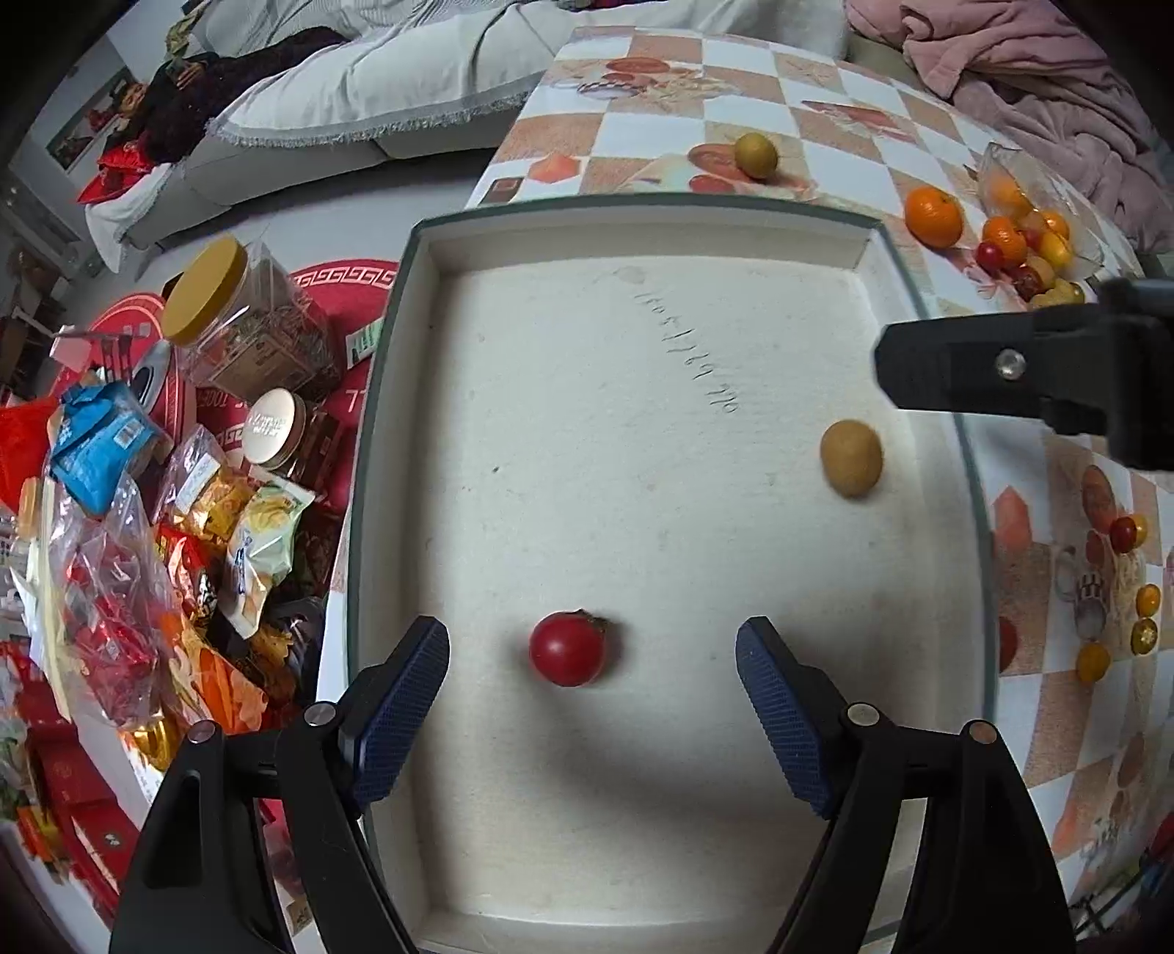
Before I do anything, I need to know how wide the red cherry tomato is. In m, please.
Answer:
0.024
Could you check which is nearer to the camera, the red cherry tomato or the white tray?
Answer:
red cherry tomato
